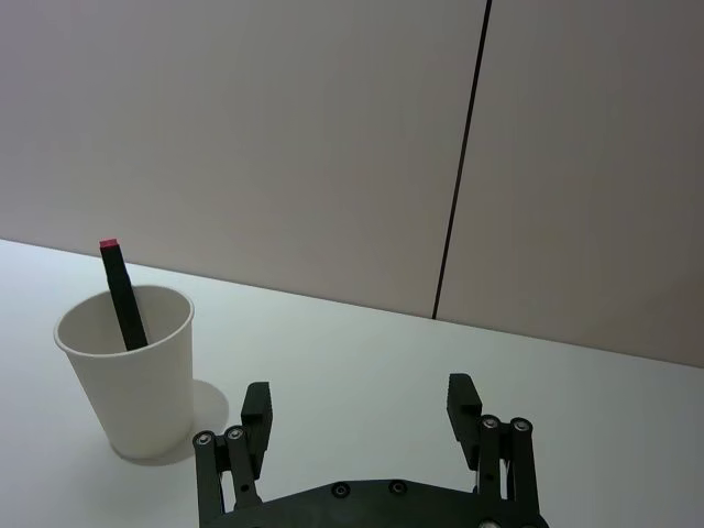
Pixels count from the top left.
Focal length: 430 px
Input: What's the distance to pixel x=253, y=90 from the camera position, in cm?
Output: Approximately 45.2 centimeters.
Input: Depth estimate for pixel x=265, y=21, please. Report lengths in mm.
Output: Depth: 417 millimeters.
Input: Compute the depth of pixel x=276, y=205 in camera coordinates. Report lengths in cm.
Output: About 50.8 centimeters from the camera.
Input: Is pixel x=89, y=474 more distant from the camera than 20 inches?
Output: Nope.
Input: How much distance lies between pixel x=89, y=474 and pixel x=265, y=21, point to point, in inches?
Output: It comes to 16.6 inches.
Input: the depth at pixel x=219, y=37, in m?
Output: That's 0.435 meters.
